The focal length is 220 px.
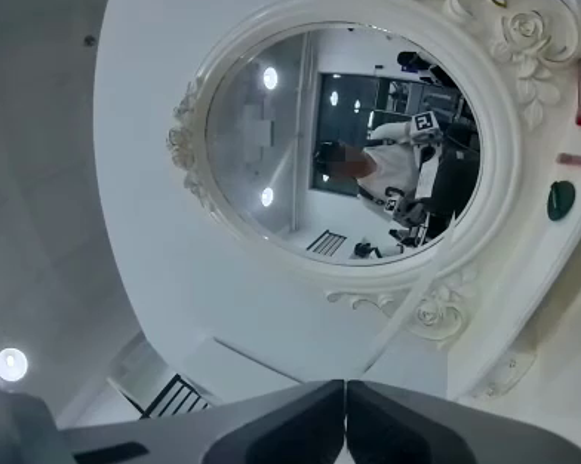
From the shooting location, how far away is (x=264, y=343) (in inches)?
36.11

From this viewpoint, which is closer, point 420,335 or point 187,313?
point 420,335

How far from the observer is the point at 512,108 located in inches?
7.59

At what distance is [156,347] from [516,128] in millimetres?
3590

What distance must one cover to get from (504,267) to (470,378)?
210 millimetres

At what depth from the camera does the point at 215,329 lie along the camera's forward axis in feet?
3.694

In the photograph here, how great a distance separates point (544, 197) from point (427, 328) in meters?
0.341

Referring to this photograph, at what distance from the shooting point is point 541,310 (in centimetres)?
21.1

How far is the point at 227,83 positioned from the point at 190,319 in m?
1.221

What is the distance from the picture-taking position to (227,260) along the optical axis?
75.0 centimetres

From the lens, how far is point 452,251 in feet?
1.005

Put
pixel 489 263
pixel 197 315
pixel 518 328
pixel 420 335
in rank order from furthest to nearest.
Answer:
pixel 197 315 > pixel 420 335 > pixel 489 263 > pixel 518 328

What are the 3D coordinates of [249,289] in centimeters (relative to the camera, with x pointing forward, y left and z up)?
(76.7, 14.4, -19.4)

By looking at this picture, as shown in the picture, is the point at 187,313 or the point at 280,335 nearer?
the point at 280,335

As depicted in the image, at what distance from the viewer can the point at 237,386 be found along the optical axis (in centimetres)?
94.9

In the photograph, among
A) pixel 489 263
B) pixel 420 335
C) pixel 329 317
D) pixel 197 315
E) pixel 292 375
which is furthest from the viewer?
pixel 197 315

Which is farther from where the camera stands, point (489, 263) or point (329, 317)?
point (329, 317)

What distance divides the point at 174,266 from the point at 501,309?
1.159 m

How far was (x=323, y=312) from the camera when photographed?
0.624 m

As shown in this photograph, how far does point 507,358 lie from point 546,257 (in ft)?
0.592

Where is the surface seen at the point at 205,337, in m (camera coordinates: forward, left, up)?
(1.274, 0.541, -0.611)

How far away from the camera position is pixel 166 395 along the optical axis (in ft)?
9.742

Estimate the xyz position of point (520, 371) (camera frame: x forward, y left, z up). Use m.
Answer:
(0.194, -0.368, -0.219)
